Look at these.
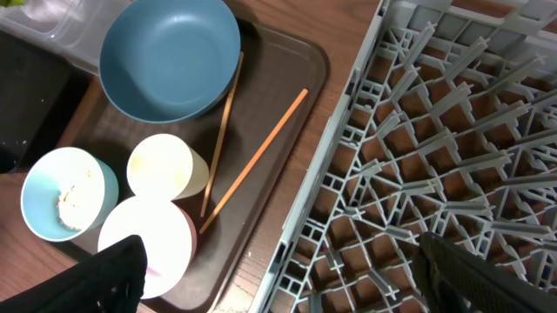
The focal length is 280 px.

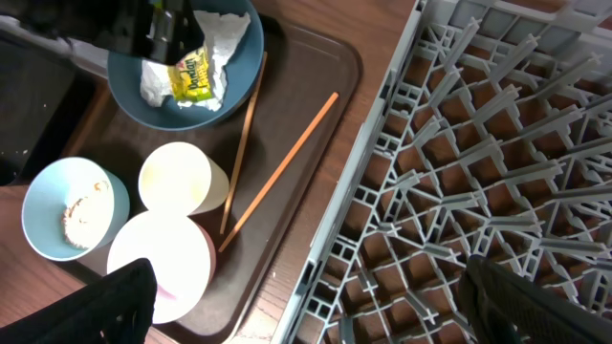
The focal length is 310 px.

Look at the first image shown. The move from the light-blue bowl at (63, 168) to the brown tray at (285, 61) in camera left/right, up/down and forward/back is 31.0 centimetres to the right, 15.4 centimetres up and 1.7 centimetres forward.
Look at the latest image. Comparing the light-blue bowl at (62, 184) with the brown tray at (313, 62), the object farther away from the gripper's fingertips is the light-blue bowl.
